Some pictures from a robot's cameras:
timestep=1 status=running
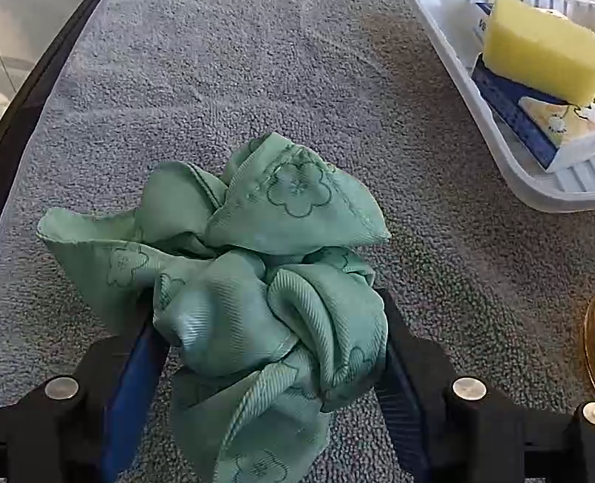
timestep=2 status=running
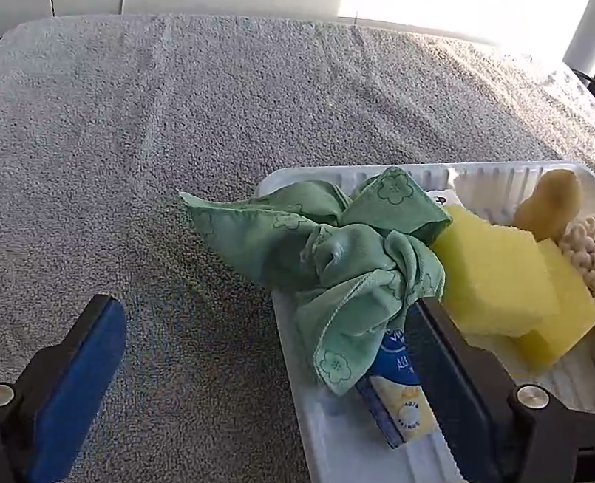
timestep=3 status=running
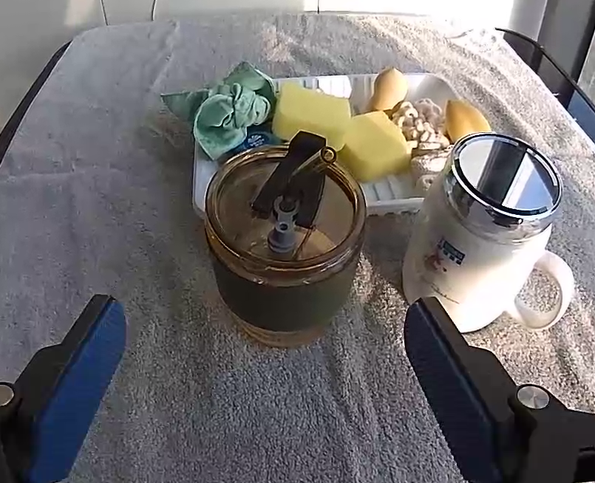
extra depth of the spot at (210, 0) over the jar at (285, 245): 45.9 centimeters
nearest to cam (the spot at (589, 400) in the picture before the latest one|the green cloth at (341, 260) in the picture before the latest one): the green cloth at (341, 260) in the picture before the latest one
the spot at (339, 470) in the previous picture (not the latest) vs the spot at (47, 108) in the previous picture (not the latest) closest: the spot at (339, 470) in the previous picture (not the latest)
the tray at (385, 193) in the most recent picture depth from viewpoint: 39.8 centimeters
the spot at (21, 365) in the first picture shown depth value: 14.9 centimeters
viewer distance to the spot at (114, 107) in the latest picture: 47.7 centimeters
